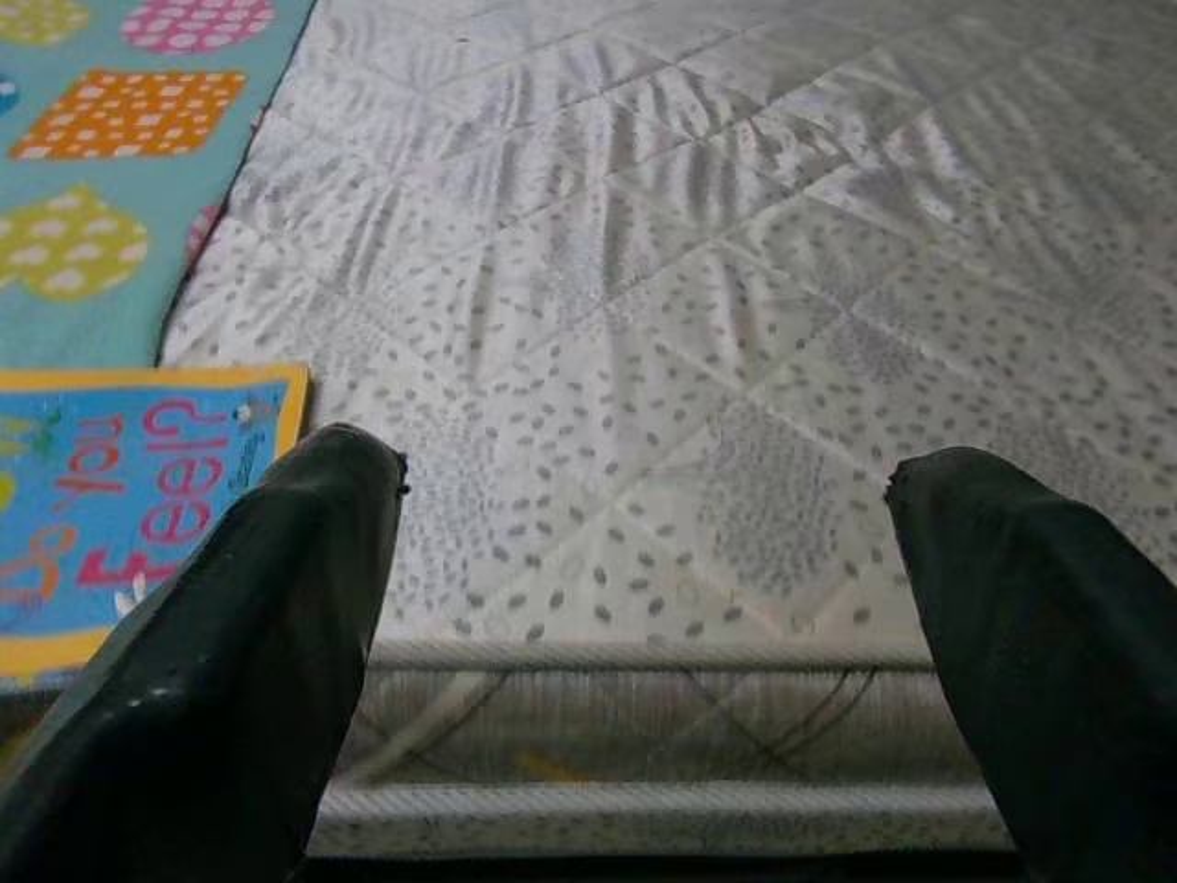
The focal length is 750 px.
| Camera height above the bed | 28 centimeters |
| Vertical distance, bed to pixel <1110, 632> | 22 centimeters |
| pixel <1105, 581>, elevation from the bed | 22 centimeters |
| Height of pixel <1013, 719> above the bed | 20 centimeters |
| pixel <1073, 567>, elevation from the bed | 22 centimeters |
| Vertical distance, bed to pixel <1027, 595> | 22 centimeters |
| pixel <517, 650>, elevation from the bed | 0 centimeters |
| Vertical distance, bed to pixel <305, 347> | 0 centimeters |
